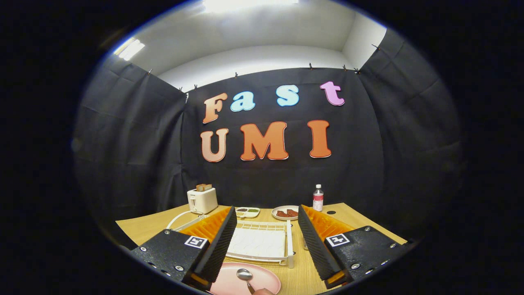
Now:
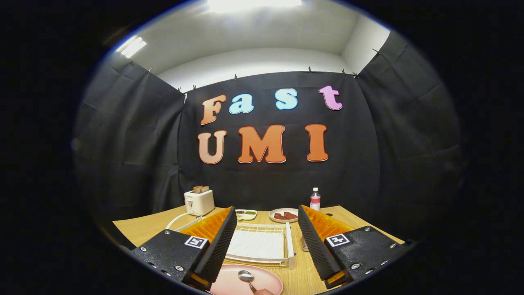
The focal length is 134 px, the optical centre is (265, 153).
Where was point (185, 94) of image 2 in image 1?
[186, 93]
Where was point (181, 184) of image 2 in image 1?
[185, 183]
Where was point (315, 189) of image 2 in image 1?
[318, 186]
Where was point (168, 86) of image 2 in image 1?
[169, 86]
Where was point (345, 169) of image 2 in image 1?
[348, 165]
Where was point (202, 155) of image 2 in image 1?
[205, 154]
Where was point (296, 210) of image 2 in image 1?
[298, 209]
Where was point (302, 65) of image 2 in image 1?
[302, 62]
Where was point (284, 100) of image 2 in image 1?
[286, 97]
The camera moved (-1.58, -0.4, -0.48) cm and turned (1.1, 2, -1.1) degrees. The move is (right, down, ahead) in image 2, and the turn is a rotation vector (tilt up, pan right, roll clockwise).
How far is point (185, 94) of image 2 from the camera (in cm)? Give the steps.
Match in image 1: (186, 93)
Lens distortion: too large to triangulate
Depth ~ 114.9 cm
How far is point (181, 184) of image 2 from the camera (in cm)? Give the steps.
Match in image 1: (185, 183)
Lens distortion: too large to triangulate
Depth ~ 97.4 cm
